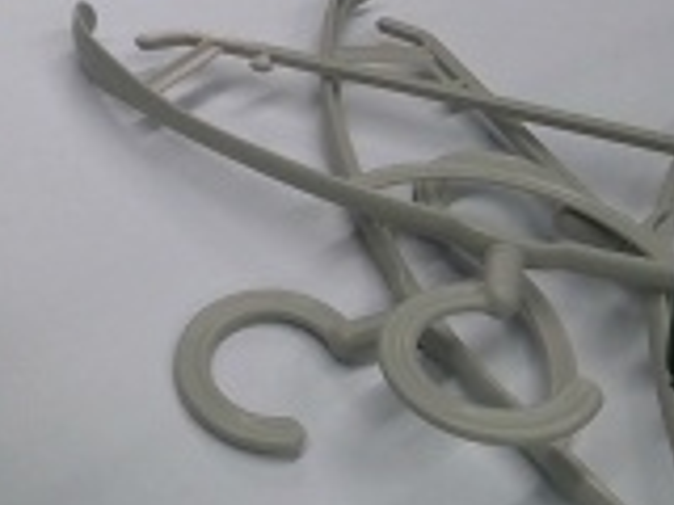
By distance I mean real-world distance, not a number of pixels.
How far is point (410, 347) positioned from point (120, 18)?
0.252m

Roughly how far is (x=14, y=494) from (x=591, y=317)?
21.3 centimetres

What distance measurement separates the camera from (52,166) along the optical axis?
0.362m

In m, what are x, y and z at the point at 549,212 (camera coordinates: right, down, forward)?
(0.084, -0.017, 0.394)

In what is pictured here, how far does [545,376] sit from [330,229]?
0.093 metres

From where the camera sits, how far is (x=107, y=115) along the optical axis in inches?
15.37

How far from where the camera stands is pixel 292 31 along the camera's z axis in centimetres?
46.6

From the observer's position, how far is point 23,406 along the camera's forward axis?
0.923ft

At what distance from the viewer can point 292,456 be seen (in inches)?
11.41

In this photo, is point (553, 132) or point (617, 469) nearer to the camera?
point (617, 469)

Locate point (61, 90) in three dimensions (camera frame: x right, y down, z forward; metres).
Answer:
(-0.125, -0.073, 0.398)

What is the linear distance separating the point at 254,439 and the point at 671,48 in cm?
34.4

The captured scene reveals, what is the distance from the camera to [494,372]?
1.083 feet

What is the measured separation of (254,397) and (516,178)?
0.148 m

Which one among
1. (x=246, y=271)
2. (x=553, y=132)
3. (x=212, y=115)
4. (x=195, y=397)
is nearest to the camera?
(x=195, y=397)

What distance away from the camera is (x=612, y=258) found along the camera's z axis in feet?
1.156

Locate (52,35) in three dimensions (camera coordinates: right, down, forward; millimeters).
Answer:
(-139, -106, 427)

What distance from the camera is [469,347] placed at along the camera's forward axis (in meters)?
0.335

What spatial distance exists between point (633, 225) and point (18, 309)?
22.6cm

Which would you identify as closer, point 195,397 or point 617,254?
point 195,397

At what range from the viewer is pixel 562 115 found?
1.378 ft

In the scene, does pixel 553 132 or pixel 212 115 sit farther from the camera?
pixel 553 132

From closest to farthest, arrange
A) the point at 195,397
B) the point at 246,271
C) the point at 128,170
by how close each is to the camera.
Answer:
the point at 195,397 → the point at 246,271 → the point at 128,170
